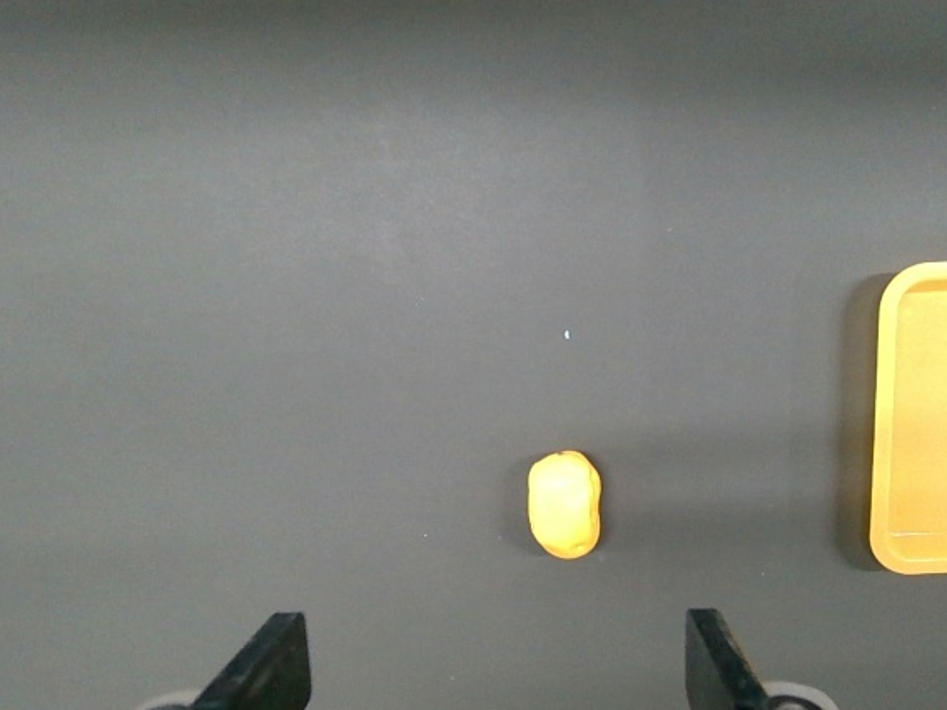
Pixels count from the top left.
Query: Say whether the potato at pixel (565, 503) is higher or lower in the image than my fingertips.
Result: The potato at pixel (565, 503) is higher in the image.
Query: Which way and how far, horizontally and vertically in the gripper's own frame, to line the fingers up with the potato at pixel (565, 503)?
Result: It's 0.031 m to the right and 0.051 m down.
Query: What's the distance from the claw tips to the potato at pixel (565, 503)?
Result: About 0.380 m straight-line.
